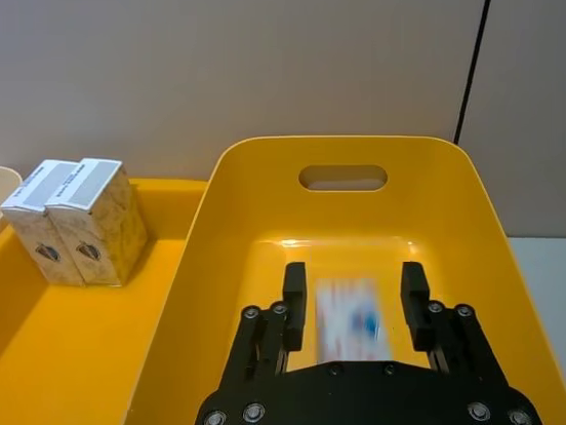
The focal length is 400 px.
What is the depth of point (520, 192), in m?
0.376
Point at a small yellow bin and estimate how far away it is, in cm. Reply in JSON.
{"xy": [258, 222], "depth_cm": 39.3}
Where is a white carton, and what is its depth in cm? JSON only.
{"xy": [24, 208], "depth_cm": 30.1}
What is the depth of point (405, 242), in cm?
40.2
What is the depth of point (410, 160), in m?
0.354
